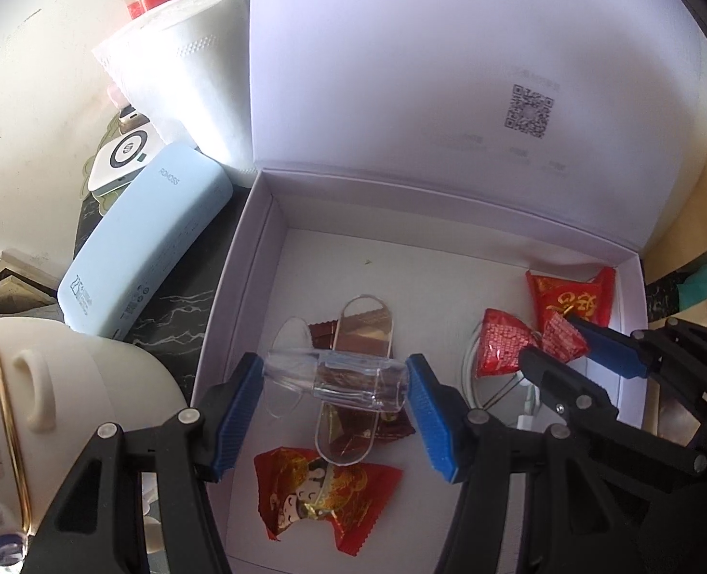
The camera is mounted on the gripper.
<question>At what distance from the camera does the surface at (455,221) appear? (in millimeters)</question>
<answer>133 mm</answer>
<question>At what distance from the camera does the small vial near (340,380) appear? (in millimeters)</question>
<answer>107 mm</answer>
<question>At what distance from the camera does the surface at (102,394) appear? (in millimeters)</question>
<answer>70 mm</answer>
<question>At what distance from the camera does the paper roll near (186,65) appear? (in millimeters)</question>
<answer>82 mm</answer>
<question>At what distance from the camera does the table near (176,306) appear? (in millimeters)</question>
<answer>159 mm</answer>
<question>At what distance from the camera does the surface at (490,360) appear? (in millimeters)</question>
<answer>132 mm</answer>
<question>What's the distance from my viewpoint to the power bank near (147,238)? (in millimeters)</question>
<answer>141 mm</answer>
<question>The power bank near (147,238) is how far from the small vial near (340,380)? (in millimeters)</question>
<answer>136 mm</answer>
